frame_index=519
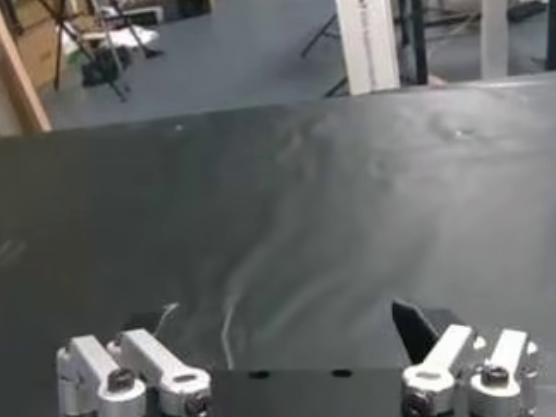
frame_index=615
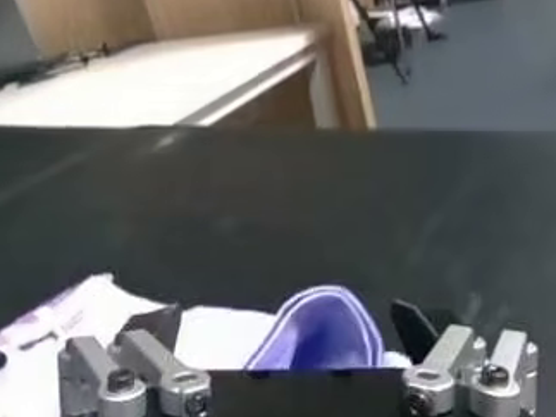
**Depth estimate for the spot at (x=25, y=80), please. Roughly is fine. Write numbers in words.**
One thousand five hundred seventy-five millimetres.

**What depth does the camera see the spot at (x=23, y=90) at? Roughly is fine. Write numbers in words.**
One thousand four hundred thirty-three millimetres.

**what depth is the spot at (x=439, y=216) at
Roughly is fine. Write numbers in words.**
Four hundred twenty-seven millimetres.

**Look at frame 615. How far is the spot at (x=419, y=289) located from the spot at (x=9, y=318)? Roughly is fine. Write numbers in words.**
Three hundred seventeen millimetres.

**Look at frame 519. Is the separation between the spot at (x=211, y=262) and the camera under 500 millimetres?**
Yes.

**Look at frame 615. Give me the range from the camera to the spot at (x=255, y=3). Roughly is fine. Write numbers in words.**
One thousand five hundred ninety-four millimetres.

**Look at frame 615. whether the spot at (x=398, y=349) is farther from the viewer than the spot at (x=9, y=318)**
No.

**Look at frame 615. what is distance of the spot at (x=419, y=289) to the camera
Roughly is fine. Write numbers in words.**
Three hundred sixty millimetres.

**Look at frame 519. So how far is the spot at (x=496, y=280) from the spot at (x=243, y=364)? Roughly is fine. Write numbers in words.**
One hundred fifty-one millimetres.

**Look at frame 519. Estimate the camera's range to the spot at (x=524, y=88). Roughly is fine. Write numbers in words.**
Five hundred twenty-nine millimetres.

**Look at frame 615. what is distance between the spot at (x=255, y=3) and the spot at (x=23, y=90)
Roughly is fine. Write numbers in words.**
Six hundred seventy-six millimetres.

